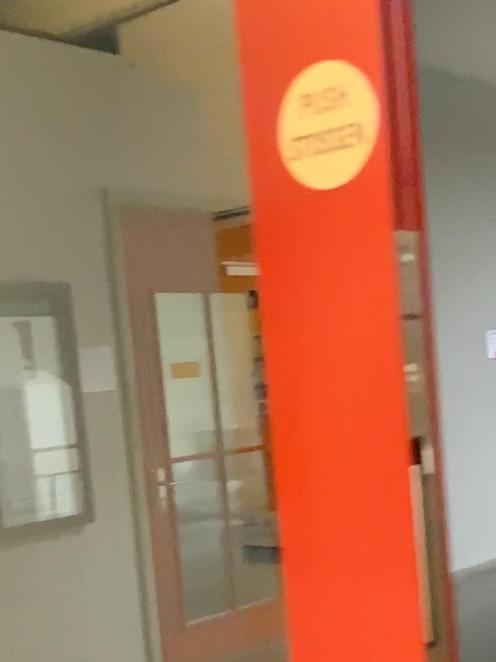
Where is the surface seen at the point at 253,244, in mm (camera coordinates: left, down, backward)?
(-3, -45, -607)

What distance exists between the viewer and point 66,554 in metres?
1.32

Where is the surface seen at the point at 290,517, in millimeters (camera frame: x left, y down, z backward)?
(-22, 98, -591)

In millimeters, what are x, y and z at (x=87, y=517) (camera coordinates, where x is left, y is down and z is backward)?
(191, 223, -1356)

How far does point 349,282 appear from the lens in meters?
0.56

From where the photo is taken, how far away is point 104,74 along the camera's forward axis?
143cm

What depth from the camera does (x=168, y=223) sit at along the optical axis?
58.9 inches

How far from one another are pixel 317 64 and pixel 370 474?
0.20m

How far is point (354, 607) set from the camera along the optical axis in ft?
1.83

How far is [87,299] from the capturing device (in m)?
1.39

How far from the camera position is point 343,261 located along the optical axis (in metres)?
0.56

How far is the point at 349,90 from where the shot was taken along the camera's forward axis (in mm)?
551

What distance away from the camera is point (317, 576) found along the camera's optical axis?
1.90 feet
